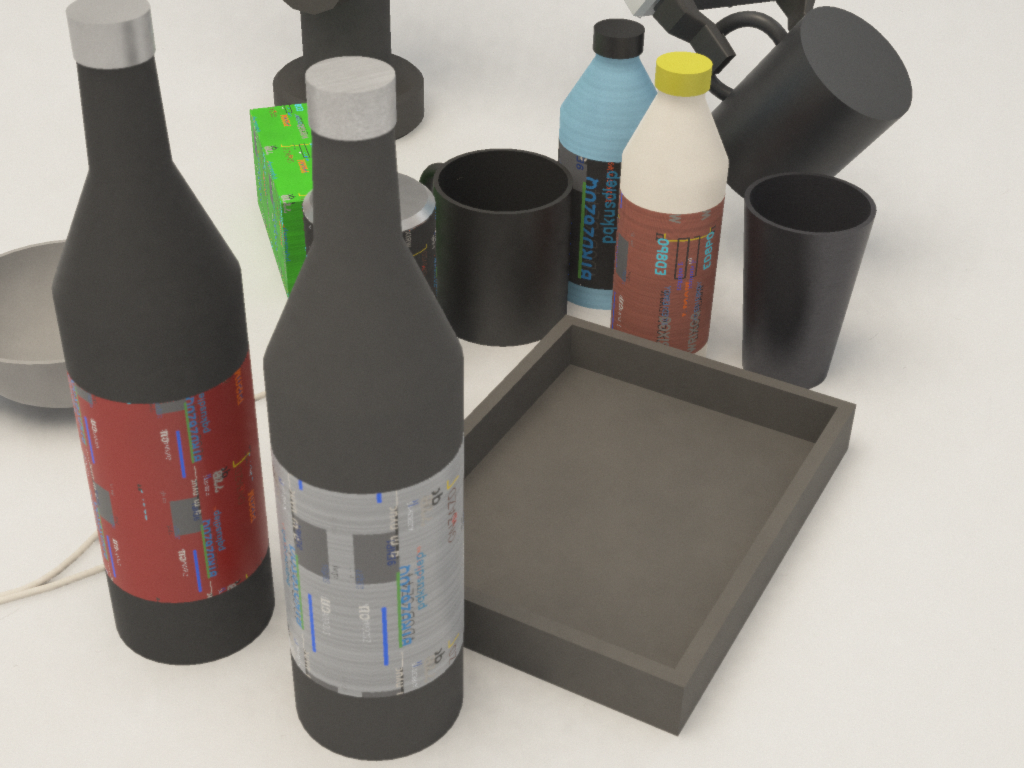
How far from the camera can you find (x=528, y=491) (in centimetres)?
78.2

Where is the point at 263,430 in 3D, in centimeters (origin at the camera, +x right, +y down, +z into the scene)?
(-13.9, 2.6, 82.5)

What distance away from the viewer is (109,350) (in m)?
0.578

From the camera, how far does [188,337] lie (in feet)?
1.908

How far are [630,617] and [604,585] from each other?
0.081ft

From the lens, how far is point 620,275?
85.1 centimetres

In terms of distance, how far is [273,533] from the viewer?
0.755 metres

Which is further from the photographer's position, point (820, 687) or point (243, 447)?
point (820, 687)

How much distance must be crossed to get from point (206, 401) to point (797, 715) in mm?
297

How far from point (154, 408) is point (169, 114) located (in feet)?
2.013

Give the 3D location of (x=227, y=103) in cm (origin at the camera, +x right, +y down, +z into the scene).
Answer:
(-22.6, -22.3, 117.1)

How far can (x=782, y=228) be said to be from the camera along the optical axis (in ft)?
2.615

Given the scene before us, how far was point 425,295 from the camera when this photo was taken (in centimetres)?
53.8

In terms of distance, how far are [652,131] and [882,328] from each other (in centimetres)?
22.5

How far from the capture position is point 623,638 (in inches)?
27.36

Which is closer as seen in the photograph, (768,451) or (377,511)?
(377,511)

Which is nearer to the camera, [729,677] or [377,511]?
[377,511]
